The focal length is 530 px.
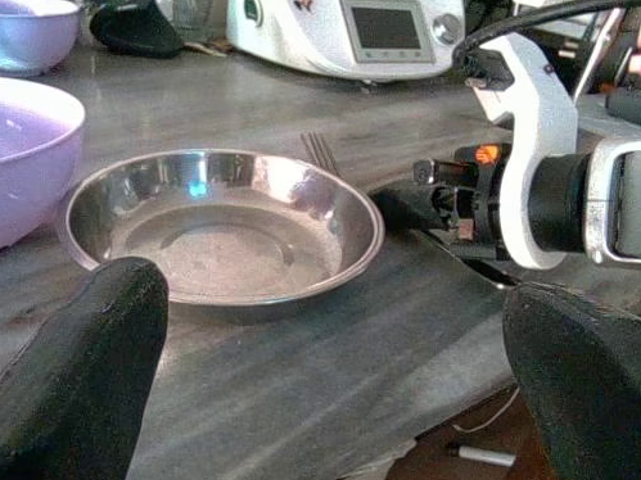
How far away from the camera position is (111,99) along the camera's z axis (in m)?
0.487

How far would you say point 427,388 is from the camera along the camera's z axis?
21.7 centimetres

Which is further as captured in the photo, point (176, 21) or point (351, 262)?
point (176, 21)

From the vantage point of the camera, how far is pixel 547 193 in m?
0.241

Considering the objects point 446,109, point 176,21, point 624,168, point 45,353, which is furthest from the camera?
point 176,21

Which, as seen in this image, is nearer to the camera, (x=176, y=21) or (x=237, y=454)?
(x=237, y=454)

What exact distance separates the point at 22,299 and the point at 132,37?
1.607ft

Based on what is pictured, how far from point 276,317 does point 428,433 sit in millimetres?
79

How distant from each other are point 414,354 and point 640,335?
16.1 centimetres

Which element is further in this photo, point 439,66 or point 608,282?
point 439,66

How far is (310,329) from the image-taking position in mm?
238

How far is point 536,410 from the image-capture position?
89 millimetres

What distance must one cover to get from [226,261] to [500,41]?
171mm

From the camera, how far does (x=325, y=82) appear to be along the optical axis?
2.076 ft

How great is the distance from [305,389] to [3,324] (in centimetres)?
13.0

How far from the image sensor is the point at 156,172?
0.983 ft

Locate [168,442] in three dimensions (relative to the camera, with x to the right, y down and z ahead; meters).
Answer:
(-0.053, 0.070, 0.176)

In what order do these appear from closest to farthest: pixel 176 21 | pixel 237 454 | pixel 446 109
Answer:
pixel 237 454, pixel 446 109, pixel 176 21

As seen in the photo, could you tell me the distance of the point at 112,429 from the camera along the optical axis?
73 mm

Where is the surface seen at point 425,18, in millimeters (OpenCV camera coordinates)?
(128, -270, 654)

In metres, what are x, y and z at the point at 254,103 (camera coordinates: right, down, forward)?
(-0.067, -0.137, 0.530)

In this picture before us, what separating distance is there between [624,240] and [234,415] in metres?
0.173

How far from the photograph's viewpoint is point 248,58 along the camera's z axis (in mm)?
690
